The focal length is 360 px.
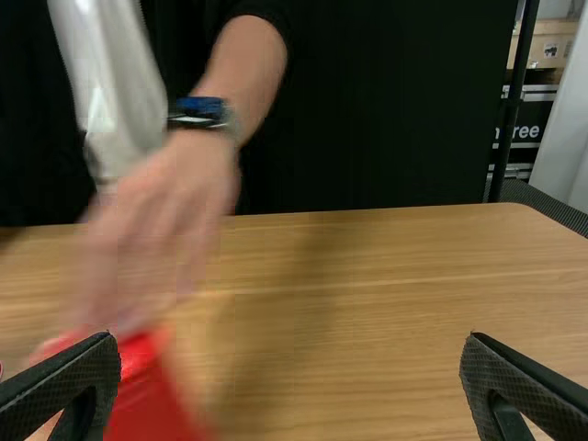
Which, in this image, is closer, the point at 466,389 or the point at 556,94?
the point at 466,389

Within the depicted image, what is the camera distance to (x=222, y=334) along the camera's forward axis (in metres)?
0.361

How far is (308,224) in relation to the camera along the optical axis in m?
0.593

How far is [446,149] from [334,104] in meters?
0.273

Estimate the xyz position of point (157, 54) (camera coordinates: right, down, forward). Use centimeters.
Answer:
(-20.2, -26.0, 54.8)

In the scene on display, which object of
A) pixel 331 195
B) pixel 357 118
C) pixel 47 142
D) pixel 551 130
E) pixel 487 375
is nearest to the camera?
pixel 487 375

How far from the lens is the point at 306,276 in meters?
0.455

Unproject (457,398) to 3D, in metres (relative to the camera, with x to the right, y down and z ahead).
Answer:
(0.137, 0.142, 0.284)

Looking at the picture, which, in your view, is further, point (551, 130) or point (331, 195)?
point (551, 130)

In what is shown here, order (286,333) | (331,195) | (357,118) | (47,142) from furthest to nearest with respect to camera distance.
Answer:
(331,195), (357,118), (47,142), (286,333)

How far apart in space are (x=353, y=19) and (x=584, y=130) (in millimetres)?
1856

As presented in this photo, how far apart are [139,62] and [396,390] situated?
564 millimetres

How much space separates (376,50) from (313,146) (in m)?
0.215

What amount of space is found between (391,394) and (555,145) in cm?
225.3

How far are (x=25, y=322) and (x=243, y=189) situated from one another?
42.0 centimetres

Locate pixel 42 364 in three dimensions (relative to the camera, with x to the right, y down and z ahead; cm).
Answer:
(-5.0, 2.9, 7.3)

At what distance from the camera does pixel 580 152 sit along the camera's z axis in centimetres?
186.4

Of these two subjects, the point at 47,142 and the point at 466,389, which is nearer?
the point at 466,389

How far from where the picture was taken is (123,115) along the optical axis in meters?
0.557

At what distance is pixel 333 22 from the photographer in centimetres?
64.5

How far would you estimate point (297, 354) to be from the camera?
334 millimetres

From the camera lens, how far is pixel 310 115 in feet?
2.307

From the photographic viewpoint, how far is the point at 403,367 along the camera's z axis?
315 millimetres
